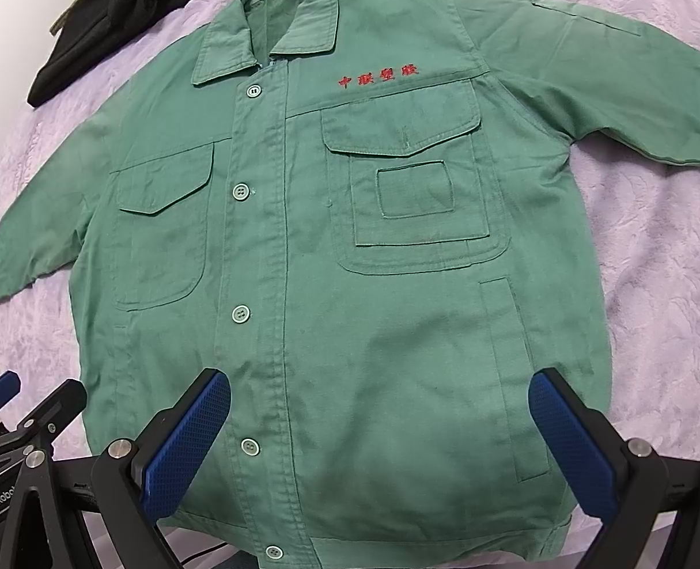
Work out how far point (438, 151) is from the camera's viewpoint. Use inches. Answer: 10.2 in
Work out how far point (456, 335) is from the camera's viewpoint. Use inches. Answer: 9.0 in
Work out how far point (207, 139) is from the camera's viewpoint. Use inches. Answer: 12.4 in
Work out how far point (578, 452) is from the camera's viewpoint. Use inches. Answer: 2.8 in
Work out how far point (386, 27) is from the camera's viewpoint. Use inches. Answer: 10.9 in
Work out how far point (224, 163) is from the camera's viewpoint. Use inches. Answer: 12.0 in
